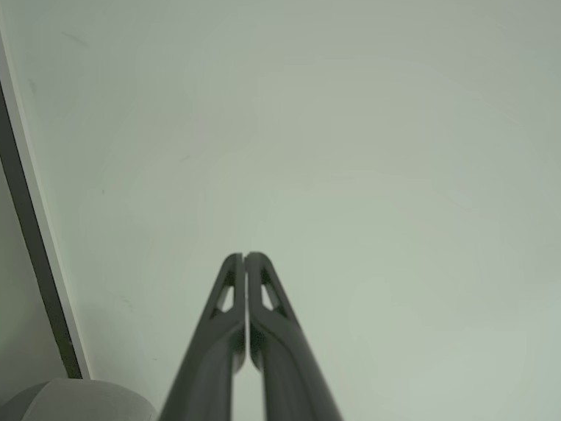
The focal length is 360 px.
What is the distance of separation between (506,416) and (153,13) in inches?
52.99

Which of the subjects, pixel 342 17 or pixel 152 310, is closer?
pixel 342 17

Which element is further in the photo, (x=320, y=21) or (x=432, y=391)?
(x=432, y=391)

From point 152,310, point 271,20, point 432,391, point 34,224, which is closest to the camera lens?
point 271,20

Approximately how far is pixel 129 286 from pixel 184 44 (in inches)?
20.99

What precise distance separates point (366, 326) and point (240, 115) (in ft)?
1.904

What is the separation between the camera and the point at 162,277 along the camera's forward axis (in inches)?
31.31

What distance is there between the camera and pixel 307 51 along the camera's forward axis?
2.099ft

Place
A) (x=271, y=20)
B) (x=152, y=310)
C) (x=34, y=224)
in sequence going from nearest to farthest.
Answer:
(x=271, y=20) → (x=34, y=224) → (x=152, y=310)

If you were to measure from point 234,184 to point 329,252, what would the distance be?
258 millimetres

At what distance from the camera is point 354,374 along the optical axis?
94.8 cm

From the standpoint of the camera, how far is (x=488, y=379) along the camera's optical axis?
0.979 meters

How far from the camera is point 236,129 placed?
2.233ft

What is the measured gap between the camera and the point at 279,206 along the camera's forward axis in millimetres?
747

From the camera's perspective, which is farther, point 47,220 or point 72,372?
point 72,372

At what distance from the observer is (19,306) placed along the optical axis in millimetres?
701

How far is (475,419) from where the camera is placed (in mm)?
1045

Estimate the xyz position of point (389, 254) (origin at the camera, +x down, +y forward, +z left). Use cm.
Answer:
(9.7, 81.0, -23.7)

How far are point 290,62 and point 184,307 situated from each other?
57.9cm

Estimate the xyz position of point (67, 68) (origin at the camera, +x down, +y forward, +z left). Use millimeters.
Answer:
(-256, 611, 379)

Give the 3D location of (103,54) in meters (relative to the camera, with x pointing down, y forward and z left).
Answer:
(-0.274, 0.609, 0.309)

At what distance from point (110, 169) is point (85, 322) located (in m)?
0.419

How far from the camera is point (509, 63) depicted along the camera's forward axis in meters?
0.670
